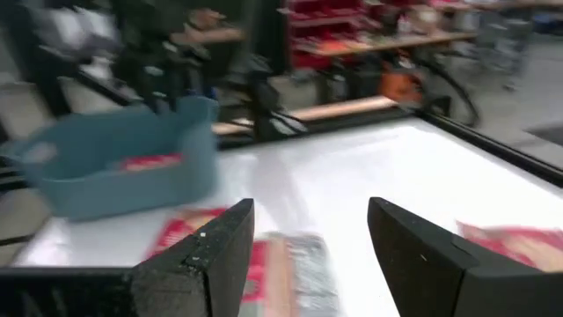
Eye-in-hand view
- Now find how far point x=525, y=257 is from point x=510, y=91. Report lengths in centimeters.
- 363.9 cm
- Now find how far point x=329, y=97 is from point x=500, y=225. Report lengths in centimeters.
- 256.6 cm
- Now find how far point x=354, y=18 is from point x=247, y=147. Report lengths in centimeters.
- 351.5 cm
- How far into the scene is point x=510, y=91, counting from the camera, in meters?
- Close to 3.028 m.
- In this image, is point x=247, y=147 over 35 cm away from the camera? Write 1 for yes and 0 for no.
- 1
